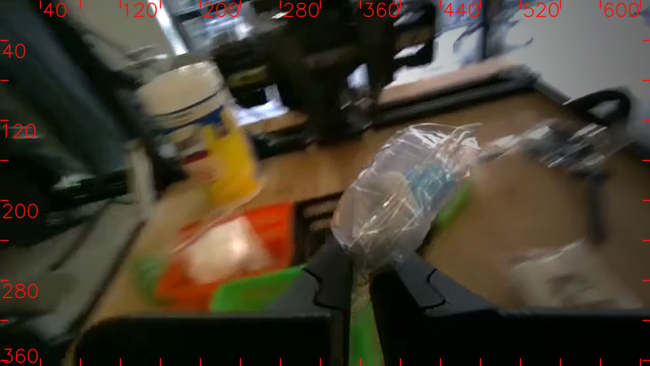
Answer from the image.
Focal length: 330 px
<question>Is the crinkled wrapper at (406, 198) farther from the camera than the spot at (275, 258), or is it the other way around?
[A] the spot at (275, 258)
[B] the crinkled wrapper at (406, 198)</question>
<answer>[A]</answer>
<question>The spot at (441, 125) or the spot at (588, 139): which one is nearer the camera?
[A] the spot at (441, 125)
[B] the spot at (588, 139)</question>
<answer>[B]</answer>
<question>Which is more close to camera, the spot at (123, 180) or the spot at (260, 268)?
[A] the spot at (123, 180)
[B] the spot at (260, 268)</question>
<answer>[B]</answer>
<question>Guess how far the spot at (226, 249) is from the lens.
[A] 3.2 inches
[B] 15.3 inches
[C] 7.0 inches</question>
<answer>[B]</answer>
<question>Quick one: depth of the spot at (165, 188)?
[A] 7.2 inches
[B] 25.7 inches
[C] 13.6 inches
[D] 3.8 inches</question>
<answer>[B]</answer>
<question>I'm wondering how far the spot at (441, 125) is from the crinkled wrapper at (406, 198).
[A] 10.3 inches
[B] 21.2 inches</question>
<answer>[B]</answer>
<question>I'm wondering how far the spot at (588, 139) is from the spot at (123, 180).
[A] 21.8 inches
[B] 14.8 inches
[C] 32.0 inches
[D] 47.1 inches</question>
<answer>[C]</answer>
